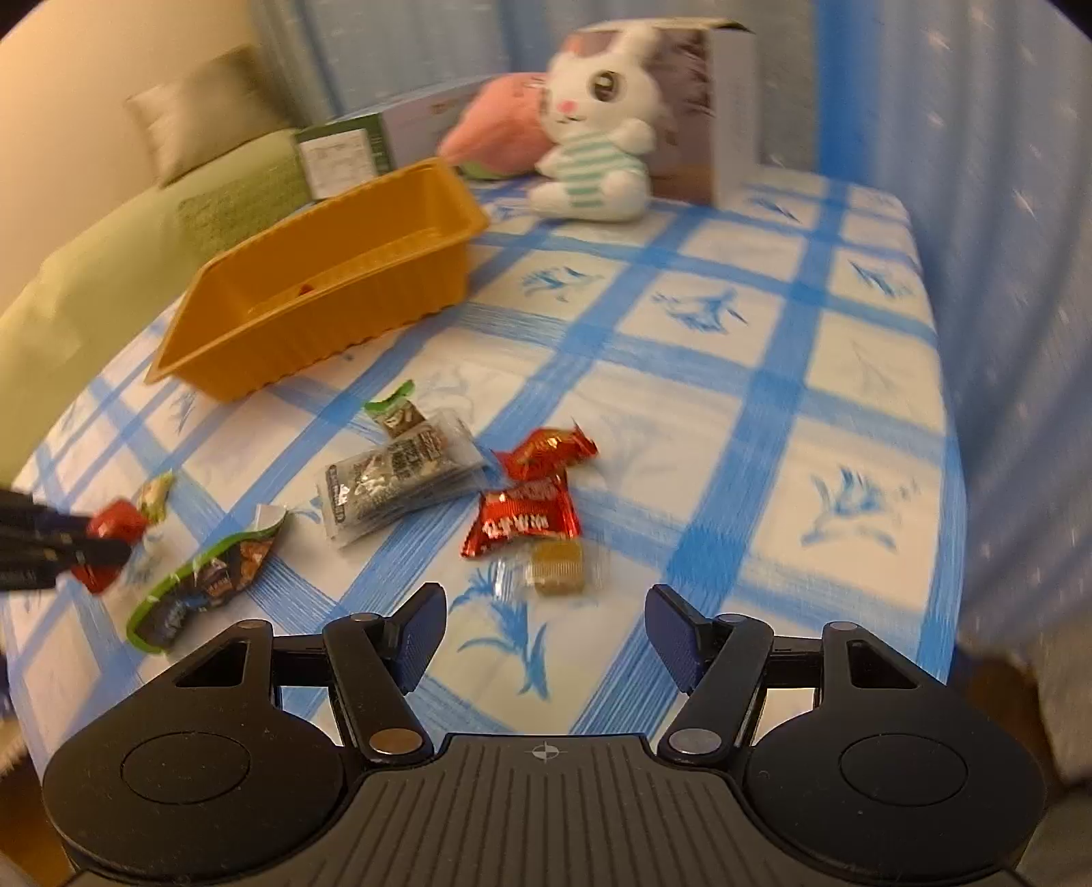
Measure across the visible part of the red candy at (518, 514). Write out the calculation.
True size ≈ 4.6 cm
Edge pixels: (473, 524), (572, 504)
Apparent size = sqrt((572 - 473)^2 + (524 - 504)^2) = 101 px
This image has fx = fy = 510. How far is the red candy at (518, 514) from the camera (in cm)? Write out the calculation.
Depth = focal length * true size / apparent size = 510 * 4.6 / 101 = 23.2 cm
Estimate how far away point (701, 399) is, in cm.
26.3
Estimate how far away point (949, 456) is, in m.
0.21
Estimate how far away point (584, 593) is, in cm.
20.6
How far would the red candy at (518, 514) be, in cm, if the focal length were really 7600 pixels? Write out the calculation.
Depth = focal length * true size / apparent size = 7600 * 4.6 / 101 = 346.1 cm
